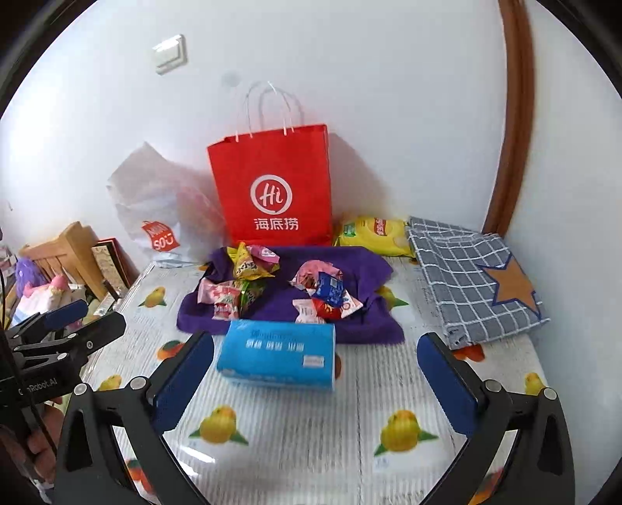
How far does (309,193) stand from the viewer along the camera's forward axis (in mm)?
436

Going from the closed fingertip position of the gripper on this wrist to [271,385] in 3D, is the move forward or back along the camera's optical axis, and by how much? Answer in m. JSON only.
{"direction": "forward", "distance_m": 0.162}

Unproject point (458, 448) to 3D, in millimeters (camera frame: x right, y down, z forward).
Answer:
(186, 239, 201)

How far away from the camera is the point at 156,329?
1.285 ft

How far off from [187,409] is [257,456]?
130mm

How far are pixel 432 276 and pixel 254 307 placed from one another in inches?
13.00

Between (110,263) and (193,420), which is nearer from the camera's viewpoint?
(193,420)

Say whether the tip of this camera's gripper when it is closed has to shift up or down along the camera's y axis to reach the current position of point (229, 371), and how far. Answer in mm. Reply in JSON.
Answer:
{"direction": "down", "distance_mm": 103}

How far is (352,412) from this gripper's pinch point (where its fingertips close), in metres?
0.221

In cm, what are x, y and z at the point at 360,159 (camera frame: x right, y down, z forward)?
(9.8, -23.6, 49.4)

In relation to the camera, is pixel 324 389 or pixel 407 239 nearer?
pixel 324 389

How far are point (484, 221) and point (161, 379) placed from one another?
29.57 inches

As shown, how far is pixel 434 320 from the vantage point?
377 mm

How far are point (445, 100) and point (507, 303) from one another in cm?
44.2

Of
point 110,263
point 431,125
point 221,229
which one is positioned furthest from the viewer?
point 110,263

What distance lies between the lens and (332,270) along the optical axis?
1.372 ft

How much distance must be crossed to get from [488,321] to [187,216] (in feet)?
2.033

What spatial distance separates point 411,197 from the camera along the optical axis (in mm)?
545

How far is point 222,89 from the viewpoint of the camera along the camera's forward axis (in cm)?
38.5

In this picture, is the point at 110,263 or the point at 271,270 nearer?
the point at 271,270

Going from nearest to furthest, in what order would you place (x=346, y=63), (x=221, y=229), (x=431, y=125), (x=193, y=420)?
(x=193, y=420)
(x=346, y=63)
(x=431, y=125)
(x=221, y=229)

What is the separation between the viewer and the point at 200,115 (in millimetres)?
423

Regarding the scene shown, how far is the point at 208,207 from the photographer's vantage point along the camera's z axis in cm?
51.2

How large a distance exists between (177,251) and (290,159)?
1.108 feet

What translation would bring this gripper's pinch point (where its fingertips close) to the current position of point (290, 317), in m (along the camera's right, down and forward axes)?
(-0.044, 0.054, 0.276)

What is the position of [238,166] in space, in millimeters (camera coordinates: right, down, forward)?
(-146, -186, 411)

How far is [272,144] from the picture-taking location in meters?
0.380
